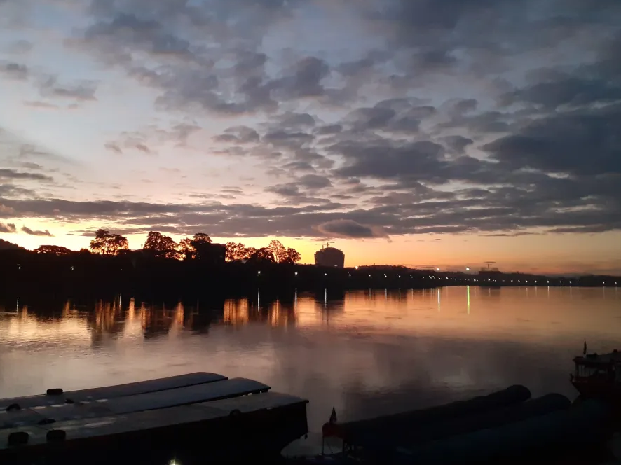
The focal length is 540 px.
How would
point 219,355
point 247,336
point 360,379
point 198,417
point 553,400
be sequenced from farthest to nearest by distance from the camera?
point 247,336, point 219,355, point 360,379, point 553,400, point 198,417

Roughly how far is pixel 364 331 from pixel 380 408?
139 feet

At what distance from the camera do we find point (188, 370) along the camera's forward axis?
40727 mm

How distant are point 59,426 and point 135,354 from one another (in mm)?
31948

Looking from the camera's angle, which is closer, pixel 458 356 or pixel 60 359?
pixel 60 359

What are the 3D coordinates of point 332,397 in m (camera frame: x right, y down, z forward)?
(1.35, 10.24, 33.59)

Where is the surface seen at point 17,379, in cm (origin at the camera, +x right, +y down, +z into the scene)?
(-2015, 1015, 3615)

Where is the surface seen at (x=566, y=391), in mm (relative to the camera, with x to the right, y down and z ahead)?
(17703, 11057, 38352)

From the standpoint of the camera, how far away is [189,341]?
56.8 m

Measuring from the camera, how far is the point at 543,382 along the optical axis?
41949 mm

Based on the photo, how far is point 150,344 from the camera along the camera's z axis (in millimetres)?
53315

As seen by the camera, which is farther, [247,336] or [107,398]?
[247,336]

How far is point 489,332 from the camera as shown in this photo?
7703 cm

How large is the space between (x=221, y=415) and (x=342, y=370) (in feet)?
80.8

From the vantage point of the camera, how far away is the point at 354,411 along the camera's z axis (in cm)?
3033

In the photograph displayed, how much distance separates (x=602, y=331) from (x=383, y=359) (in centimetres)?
4850

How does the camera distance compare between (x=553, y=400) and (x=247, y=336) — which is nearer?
(x=553, y=400)

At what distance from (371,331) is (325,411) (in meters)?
44.8

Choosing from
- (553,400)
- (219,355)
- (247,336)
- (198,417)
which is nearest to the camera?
(198,417)

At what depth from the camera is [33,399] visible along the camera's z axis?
20868 mm

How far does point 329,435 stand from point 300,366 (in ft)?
83.3

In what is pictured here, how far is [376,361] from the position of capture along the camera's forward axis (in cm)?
4840

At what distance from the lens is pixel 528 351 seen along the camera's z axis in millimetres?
58719
